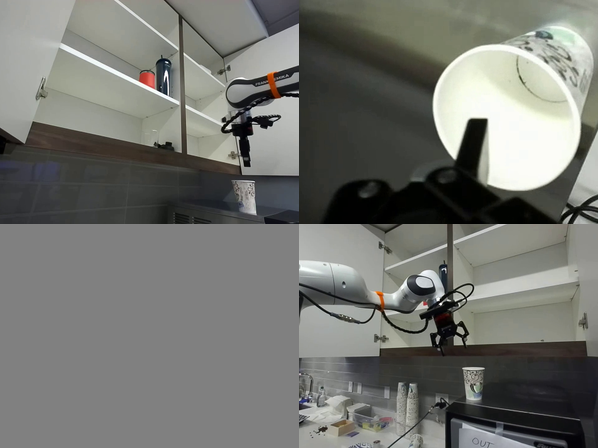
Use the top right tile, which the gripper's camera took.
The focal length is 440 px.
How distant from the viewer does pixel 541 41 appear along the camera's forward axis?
0.837ft

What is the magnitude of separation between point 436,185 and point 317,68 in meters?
0.365

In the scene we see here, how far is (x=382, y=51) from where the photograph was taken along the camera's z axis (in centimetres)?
40.5

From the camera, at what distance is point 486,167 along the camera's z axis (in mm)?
146

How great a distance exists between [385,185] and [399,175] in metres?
0.351

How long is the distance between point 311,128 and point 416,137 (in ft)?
0.423

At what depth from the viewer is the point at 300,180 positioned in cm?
54.1

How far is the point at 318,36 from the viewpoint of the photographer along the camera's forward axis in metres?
0.435

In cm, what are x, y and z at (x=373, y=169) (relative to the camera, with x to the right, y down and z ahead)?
(-7.5, 5.9, 47.7)

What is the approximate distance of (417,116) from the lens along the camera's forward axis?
1.375 feet

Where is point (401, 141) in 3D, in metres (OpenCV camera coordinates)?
(-0.044, 0.029, 0.442)

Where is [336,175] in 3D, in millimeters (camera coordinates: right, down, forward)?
(-120, 69, 509)

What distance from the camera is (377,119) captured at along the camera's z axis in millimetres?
445

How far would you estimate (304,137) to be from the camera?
1.657 ft

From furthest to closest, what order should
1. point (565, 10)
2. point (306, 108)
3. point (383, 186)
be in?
point (306, 108), point (565, 10), point (383, 186)

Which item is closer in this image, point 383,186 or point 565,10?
point 383,186

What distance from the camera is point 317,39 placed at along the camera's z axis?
437 mm

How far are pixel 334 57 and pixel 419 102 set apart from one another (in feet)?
0.315

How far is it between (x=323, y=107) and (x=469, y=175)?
1.221ft

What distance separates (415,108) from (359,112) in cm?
6.6

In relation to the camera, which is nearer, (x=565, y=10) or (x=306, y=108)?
(x=565, y=10)

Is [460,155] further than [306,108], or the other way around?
[306,108]

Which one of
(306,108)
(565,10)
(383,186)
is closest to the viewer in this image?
(383,186)
